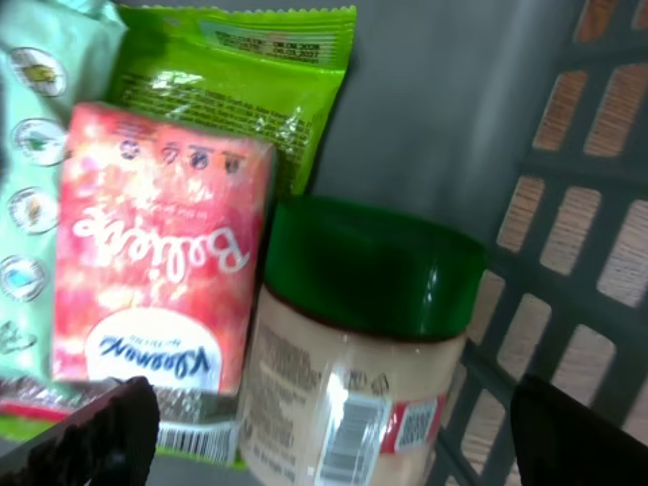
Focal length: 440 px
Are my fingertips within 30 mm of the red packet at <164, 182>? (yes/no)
No.
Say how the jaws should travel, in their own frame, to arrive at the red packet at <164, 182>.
Left: 46 mm; up: 36 mm; forward: 41 mm.
